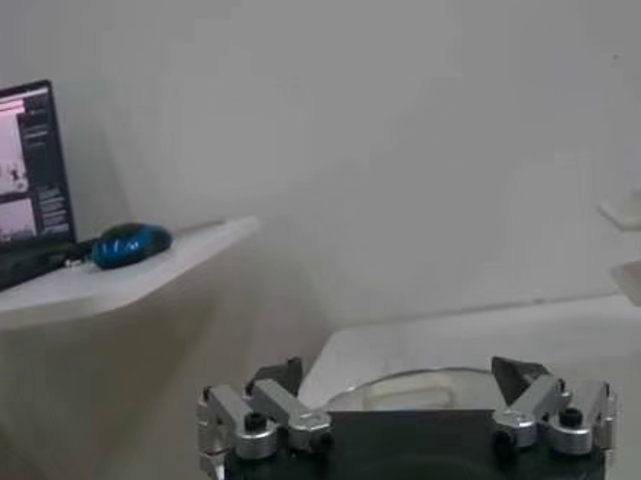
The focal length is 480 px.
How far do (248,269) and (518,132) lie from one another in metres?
0.47

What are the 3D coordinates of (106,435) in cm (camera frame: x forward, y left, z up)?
(97.5, 42.0, -38.8)

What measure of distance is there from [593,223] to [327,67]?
0.44 metres

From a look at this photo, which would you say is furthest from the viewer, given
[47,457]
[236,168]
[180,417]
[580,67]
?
[47,457]

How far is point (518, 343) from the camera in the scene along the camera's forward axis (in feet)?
1.89

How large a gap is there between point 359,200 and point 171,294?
1.236ft

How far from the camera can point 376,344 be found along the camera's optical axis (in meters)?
0.67

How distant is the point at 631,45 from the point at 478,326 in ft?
1.38

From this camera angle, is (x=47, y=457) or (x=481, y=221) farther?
(x=47, y=457)

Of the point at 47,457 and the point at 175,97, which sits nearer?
the point at 175,97

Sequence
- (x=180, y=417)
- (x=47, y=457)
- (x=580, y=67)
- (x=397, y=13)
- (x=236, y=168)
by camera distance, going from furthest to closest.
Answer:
(x=47, y=457) → (x=180, y=417) → (x=236, y=168) → (x=397, y=13) → (x=580, y=67)

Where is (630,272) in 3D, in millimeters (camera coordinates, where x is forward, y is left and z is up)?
(372, -261, -27)

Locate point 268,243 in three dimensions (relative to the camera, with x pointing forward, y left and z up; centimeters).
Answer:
(78.3, 8.1, -0.6)

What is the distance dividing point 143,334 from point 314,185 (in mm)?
429

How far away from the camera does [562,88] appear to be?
61.2 cm

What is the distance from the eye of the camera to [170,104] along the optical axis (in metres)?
0.78

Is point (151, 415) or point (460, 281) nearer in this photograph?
point (460, 281)

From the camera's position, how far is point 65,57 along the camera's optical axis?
2.669 ft

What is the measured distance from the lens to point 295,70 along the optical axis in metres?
0.71

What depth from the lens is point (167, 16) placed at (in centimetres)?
75.1

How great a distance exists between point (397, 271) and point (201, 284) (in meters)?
0.34

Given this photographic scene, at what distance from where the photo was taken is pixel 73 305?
15.78 inches

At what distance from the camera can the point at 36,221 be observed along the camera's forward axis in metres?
0.78
